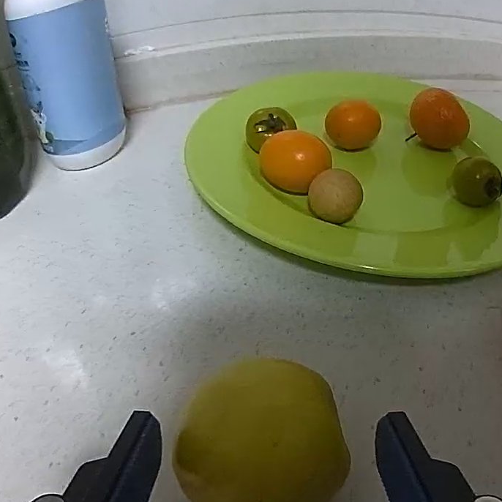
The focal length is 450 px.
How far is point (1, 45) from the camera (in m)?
0.211
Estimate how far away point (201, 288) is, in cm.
19.8
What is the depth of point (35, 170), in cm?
27.3
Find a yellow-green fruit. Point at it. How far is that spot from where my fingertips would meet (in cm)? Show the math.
Where the fingertips would meet: pixel (266, 422), depth ≈ 13.1 cm
Yellow-green fruit: pixel (263, 441), depth ≈ 10.5 cm
Forward = object depth − fingertip depth = 10.5 − 13.1 = -2.6 cm
Right of the fingertips ≈ -0.1 cm
Down from the fingertips ≈ -0.2 cm
Total distance = √(forward² + right² + down²) = √((-2.6)² + (-0.1)² + (-0.2)²) = 2.6 cm
